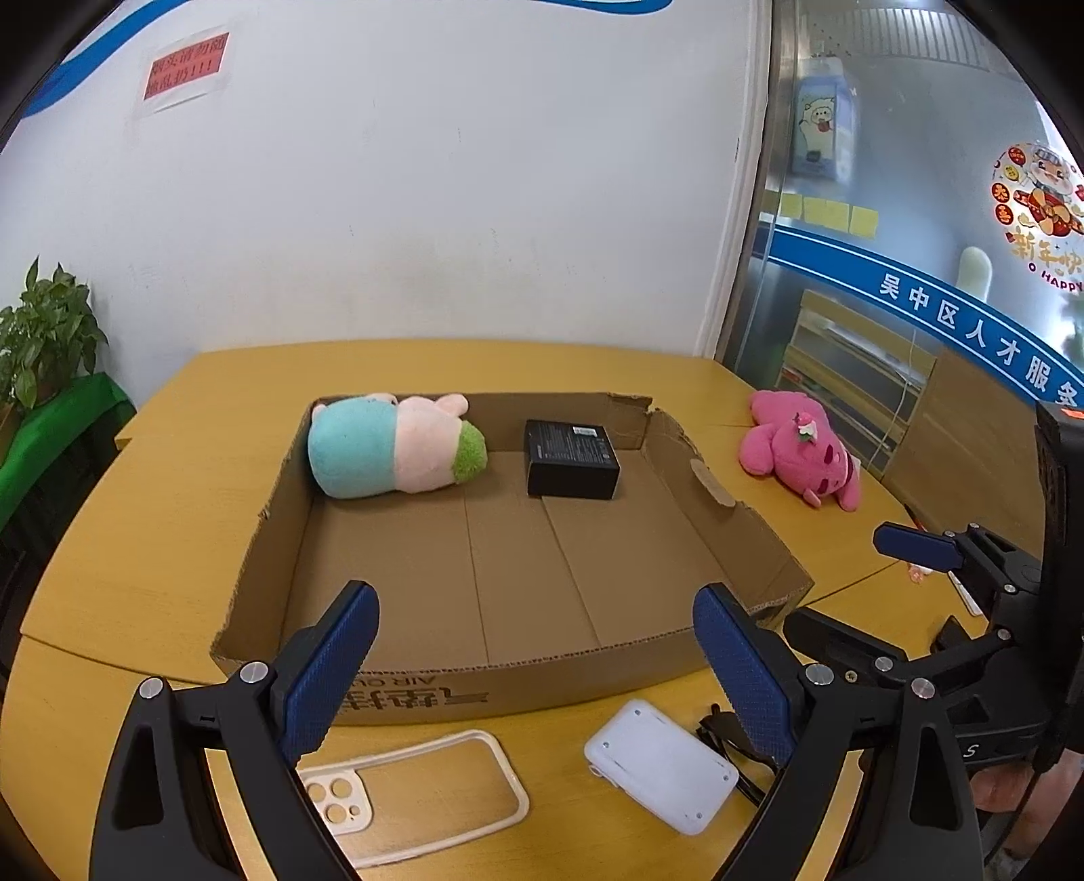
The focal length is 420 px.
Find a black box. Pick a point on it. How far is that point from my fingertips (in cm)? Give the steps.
Where the fingertips would meet: pixel (534, 576), depth ~ 13.1 cm
Black box: pixel (573, 458), depth ~ 45.9 cm
Ahead = object depth - fingertip depth = 45.9 - 13.1 = 32.8 cm
Right of the fingertips ~ 4.2 cm
Down from the fingertips ~ -4.5 cm
Straight-line distance = sqrt(ahead**2 + right**2 + down**2) = sqrt(32.8**2 + 4.2**2 + (-4.5)**2) = 33.4 cm
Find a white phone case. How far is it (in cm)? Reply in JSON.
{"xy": [413, 793], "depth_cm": 20.2}
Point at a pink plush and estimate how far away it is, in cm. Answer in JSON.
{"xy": [803, 458], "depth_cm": 52.9}
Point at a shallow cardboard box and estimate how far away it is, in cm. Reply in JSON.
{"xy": [379, 691], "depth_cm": 20.3}
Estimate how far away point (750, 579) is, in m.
0.37
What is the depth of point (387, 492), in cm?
43.7
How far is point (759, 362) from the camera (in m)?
1.04
